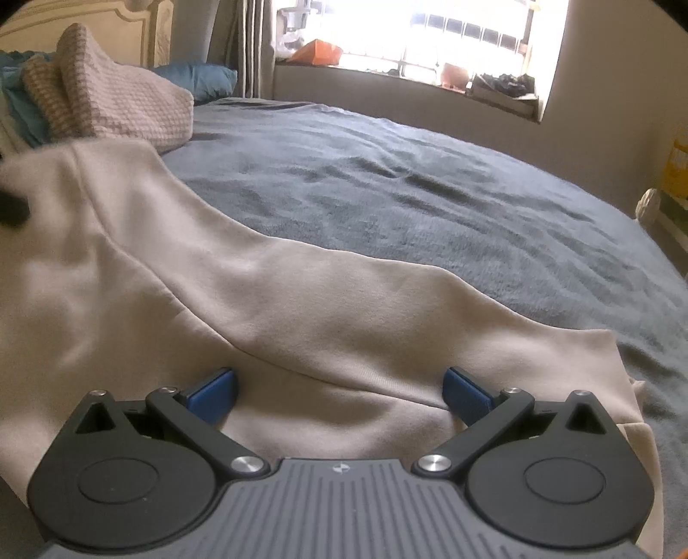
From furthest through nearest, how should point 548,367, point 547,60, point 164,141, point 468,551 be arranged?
point 547,60 → point 164,141 → point 548,367 → point 468,551

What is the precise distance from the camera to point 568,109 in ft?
3.46

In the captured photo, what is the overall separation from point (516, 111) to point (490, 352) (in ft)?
5.43

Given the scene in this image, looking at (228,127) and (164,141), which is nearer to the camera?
(164,141)

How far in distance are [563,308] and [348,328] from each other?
0.22 metres

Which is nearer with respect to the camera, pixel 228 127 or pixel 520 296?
pixel 520 296

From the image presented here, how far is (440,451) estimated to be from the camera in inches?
2.53

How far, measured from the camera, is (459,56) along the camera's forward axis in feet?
5.31

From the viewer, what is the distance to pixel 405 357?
0.481ft

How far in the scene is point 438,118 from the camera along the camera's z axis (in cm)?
135.3

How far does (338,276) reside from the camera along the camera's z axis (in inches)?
7.03

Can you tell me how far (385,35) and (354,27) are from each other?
24.3cm

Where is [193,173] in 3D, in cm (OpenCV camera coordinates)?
(-18.9, -15.4, 35.8)

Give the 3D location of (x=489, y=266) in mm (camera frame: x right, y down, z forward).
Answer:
(139, -25, 276)

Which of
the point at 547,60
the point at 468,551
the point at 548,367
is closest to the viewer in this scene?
the point at 468,551

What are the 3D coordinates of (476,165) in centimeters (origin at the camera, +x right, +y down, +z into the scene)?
(27.6, -26.1, 57.7)

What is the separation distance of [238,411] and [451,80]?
2045mm

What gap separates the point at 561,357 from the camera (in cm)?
16.6

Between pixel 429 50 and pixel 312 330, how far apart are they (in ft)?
7.71

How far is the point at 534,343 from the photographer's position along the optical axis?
0.17 m

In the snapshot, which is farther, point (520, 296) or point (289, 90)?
point (289, 90)

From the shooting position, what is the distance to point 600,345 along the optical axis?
6.83 inches

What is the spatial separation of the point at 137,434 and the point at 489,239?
0.35m
